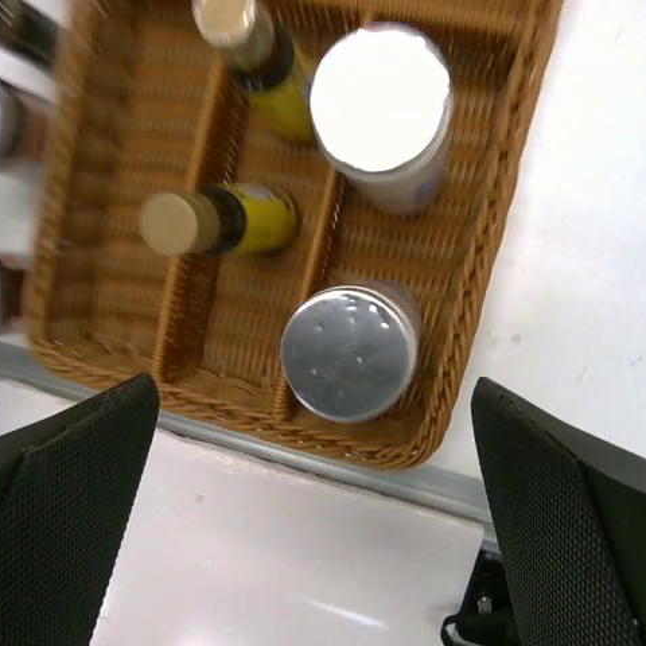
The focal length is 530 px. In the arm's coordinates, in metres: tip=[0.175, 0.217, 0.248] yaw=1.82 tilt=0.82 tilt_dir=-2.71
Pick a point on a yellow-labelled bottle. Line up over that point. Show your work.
Yellow-labelled bottle: pixel (259, 50)
Going straight down, the gripper lands at: (354, 355)
Gap right in the image: about -0.047 m
Gap up in the image: about 0.134 m
Image right, in the arm's axes = (cos(yaw), sin(yaw)) = (cos(1.82), sin(1.82)) = (-0.247, 0.969)
Image up, in the arm's axes = (-sin(yaw), cos(yaw)) = (-0.969, -0.247)
Move = gap right * image right + gap up * image up = -0.047 * (-0.247, 0.969) + 0.134 * (-0.969, -0.247) = (-0.118, -0.079) m
Target = tip + move = (0.175, 0.217) + (-0.118, -0.079) = (0.057, 0.138) m
Distance to move = sqrt((-0.118)^2 + (-0.079)^2) = 0.142 m
Lined up already (within 0.02 m)? 0.142 >= 0.02, so no
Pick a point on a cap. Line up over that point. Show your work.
Cap: pixel (181, 225)
Going straight down, the gripper lands at: (354, 355)
Gap right in the image: about -0.078 m
Gap up in the image: about 0.055 m
Image right, in the arm's axes = (cos(yaw), sin(yaw)) = (cos(1.82), sin(1.82)) = (-0.247, 0.969)
Image up, in the arm's axes = (-sin(yaw), cos(yaw)) = (-0.969, -0.247)
Move = gap right * image right + gap up * image up = -0.078 * (-0.247, 0.969) + 0.055 * (-0.969, -0.247) = (-0.034, -0.089) m
Target = tip + move = (0.175, 0.217) + (-0.034, -0.089) = (0.141, 0.128) m
Distance to move = sqrt((-0.034)^2 + (-0.089)^2) = 0.095 m
Lined up already (within 0.02 m)? 0.095 >= 0.02, so no
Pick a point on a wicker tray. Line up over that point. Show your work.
Wicker tray: pixel (154, 117)
Going straight down, the gripper lands at: (354, 355)
Gap right in the image: about -0.173 m
Gap up in the image: about 0.150 m
Image right, in the arm's axes = (cos(yaw), sin(yaw)) = (cos(1.82), sin(1.82)) = (-0.247, 0.969)
Image up, in the arm's axes = (-sin(yaw), cos(yaw)) = (-0.969, -0.247)
Move = gap right * image right + gap up * image up = -0.173 * (-0.247, 0.969) + 0.150 * (-0.969, -0.247) = (-0.103, -0.205) m
Target = tip + move = (0.175, 0.217) + (-0.103, -0.205) = (0.072, 0.012) m
Distance to move = sqrt((-0.103)^2 + (-0.205)^2) = 0.229 m
Lined up already (within 0.02 m)? 0.229 >= 0.02, so no
